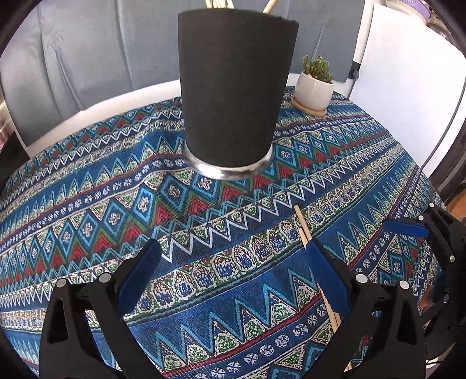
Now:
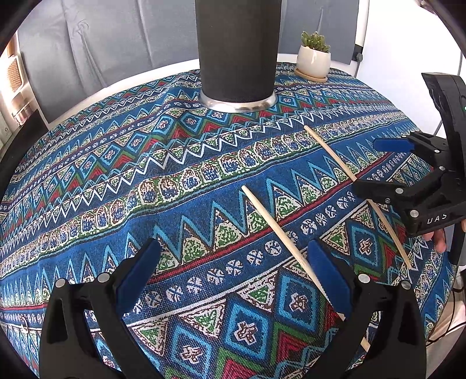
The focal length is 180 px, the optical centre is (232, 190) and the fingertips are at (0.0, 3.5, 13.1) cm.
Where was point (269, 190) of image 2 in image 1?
[265, 297]
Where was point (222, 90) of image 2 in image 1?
[211, 150]
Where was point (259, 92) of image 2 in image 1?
[255, 153]
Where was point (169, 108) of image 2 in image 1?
[148, 173]
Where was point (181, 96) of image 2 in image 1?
[161, 149]
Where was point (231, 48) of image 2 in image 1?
[222, 100]
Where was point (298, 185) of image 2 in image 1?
[293, 289]
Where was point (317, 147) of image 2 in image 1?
[318, 232]
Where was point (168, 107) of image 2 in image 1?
[147, 170]
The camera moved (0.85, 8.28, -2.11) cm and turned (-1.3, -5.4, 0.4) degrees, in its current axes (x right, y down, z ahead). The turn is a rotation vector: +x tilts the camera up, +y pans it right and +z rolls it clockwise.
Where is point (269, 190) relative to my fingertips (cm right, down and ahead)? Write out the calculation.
Same point in image 1: (265, 297)
Lens distortion: too large to triangulate
Estimated depth ≈ 14.4 cm
Right of the camera = (x − centre x) × depth ÷ focal length = (269 − 232) × 14.4 ÷ 180 = 3.0 cm
Down from the camera = (y − centre y) × depth ÷ focal length = (190 − 190) × 14.4 ÷ 180 = 0.0 cm
From the fingertips = (right, down, depth) − fingertips = (3.0, 0.0, 14.4) − (0.0, 3.5, 13.1) = (3.0, -3.5, 1.3) cm
If I closed now, would that point be between the fingertips? no
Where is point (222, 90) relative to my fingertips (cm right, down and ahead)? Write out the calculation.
Same point in image 1: (211, 150)
Lens distortion: too large to triangulate
Estimated depth ≈ 20.0 cm
Right of the camera ≈ -1.2 cm
Down from the camera ≈ -12.4 cm
From the fingertips = (right, down, depth) − fingertips = (-1.2, -12.4, 20.0) − (0.0, 3.5, 13.1) = (-1.2, -15.9, 6.9) cm
If I closed now, would that point be between the fingertips? no
